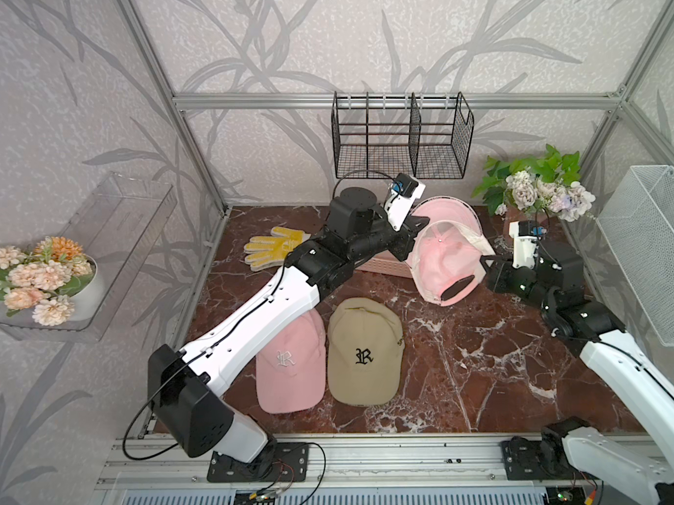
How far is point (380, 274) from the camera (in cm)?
104.8
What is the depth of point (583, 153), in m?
1.115
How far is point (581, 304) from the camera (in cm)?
58.6
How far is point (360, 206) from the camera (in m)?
0.526
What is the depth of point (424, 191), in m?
0.612
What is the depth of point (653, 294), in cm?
93.3
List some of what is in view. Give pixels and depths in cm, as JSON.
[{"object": "beige baseball cap", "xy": [365, 339], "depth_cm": 83.0}, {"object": "artificial flower bouquet green leaves", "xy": [550, 182], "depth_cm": 87.0}]
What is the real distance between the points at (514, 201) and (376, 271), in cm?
41.6
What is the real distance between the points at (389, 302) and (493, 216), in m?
0.360
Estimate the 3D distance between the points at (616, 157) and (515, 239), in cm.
57.7
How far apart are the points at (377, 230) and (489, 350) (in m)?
0.513
